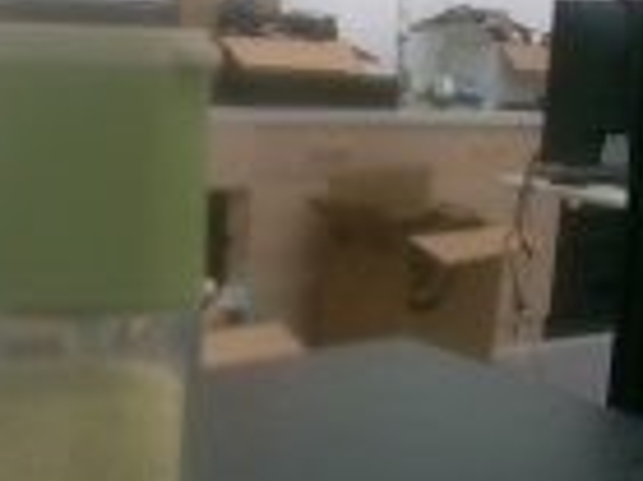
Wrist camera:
<question>I need to know which of the spot at <298, 196> and the spot at <122, 256> is farther from the camera.</question>
<answer>I think the spot at <298, 196>.</answer>
<question>which is deeper the spot at <265, 252> or the spot at <238, 386></question>
<answer>The spot at <265, 252> is deeper.</answer>
<question>Out of the spot at <478, 247> and the spot at <446, 43>, which is closer in?</question>
<answer>The spot at <478, 247> is closer.</answer>
<question>If I'm looking through this camera, how far away is the spot at <626, 76>? Use m.</question>
<answer>About 2.22 m from the camera.</answer>
